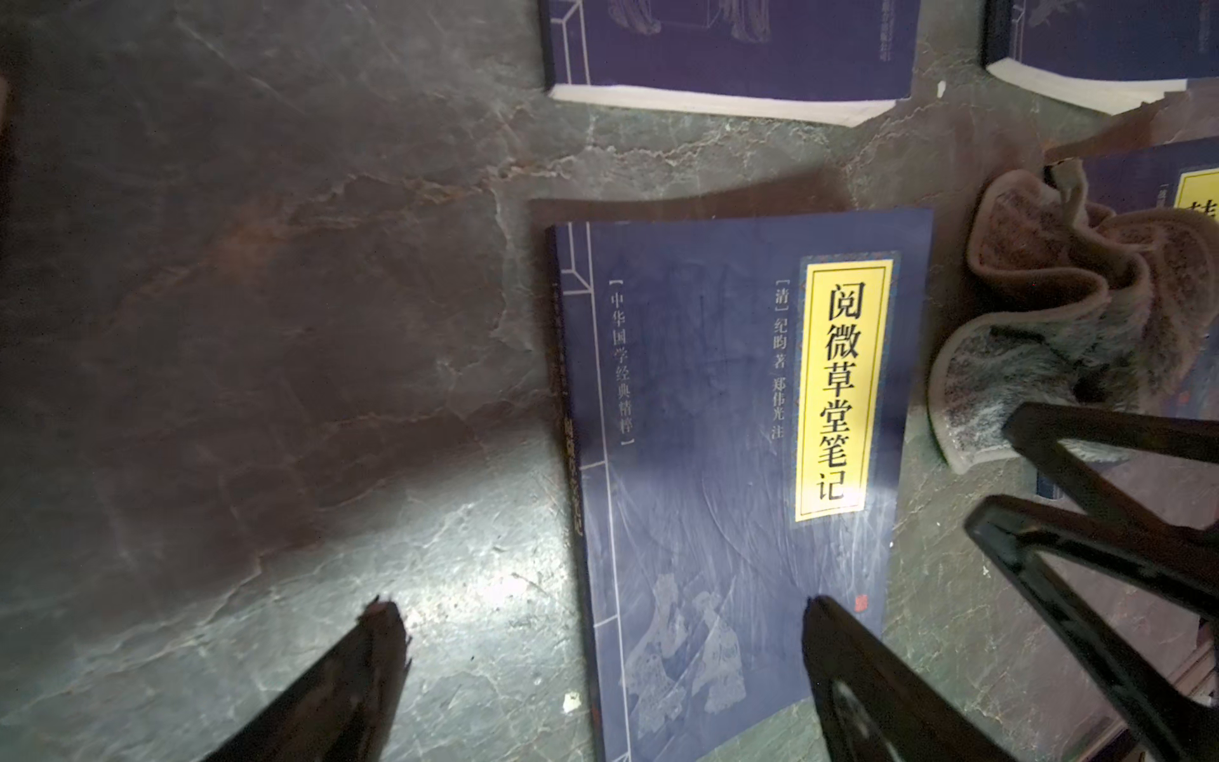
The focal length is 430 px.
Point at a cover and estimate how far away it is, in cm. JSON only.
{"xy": [725, 461], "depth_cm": 15.9}
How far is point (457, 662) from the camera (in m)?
0.134
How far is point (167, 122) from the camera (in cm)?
9.5
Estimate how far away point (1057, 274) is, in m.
0.188
